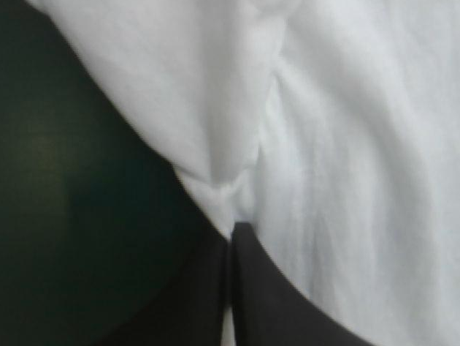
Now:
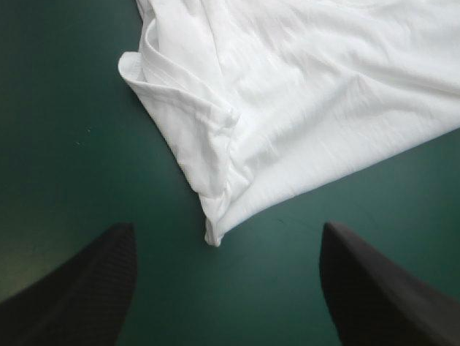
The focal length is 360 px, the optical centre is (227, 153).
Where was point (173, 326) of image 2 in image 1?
out of view
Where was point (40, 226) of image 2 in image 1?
out of view
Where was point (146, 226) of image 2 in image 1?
out of view
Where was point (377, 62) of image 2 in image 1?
out of view
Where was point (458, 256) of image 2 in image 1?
out of view
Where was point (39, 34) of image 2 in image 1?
out of view
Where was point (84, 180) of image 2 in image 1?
out of view
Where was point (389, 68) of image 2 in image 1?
out of view
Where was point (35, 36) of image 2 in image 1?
out of view
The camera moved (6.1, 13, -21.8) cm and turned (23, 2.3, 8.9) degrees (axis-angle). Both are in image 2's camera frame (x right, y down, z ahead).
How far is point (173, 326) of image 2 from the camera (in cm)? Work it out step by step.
Match in image 1: out of view, so can't triangulate
Depth: about 28.8 cm
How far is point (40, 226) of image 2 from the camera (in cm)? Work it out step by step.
Match in image 1: out of view, so can't triangulate
Depth: about 28.9 cm
